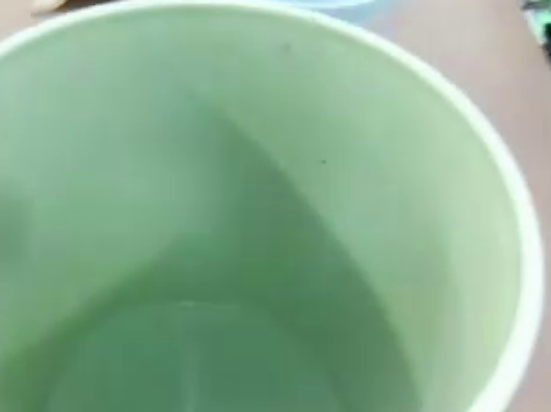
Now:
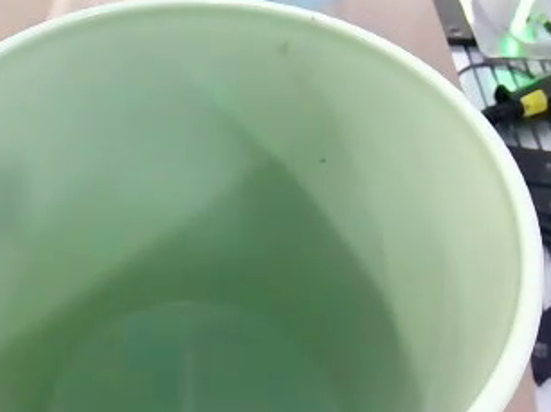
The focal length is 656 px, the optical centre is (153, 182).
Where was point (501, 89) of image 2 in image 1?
[550, 26]
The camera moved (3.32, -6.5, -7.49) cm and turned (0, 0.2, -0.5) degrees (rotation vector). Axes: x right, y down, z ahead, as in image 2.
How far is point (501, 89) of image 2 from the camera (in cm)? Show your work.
In image 1: (550, 26)
Lens distortion: too large to triangulate
Depth by eye ≈ 75.9 cm
